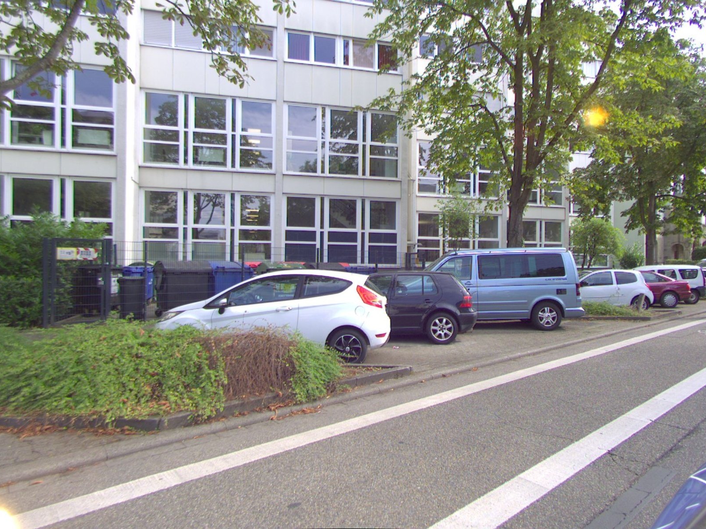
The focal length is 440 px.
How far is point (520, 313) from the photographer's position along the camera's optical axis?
1057cm

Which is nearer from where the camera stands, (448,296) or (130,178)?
(448,296)

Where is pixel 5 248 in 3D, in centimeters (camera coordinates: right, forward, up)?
(-746, 939, 33)

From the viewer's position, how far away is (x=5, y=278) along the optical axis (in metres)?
9.21

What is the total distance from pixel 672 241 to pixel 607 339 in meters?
38.9

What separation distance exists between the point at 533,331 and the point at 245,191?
12.3 metres

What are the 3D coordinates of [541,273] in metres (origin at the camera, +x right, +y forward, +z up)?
(4.57, 10.64, -0.20)

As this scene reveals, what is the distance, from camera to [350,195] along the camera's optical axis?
18766 mm

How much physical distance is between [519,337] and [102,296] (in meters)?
9.20

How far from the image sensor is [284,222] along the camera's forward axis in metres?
18.2

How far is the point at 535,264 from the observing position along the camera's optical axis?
1060 centimetres

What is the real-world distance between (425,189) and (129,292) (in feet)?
67.8

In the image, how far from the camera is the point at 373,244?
62.5 ft

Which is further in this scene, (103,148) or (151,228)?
(151,228)

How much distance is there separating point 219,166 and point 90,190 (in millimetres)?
5904

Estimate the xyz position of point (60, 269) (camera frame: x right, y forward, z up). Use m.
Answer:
(-7.08, 10.59, -0.11)

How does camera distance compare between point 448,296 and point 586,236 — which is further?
point 586,236

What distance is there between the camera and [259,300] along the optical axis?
26.3 feet

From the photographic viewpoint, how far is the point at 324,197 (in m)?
18.4

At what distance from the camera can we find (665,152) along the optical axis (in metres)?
20.4

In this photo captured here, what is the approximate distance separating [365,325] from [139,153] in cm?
1417

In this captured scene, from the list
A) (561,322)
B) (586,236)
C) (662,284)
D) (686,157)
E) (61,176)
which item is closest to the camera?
(561,322)

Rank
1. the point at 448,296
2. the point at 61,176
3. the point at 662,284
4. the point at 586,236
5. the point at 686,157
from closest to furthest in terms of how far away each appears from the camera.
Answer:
the point at 448,296, the point at 61,176, the point at 662,284, the point at 686,157, the point at 586,236
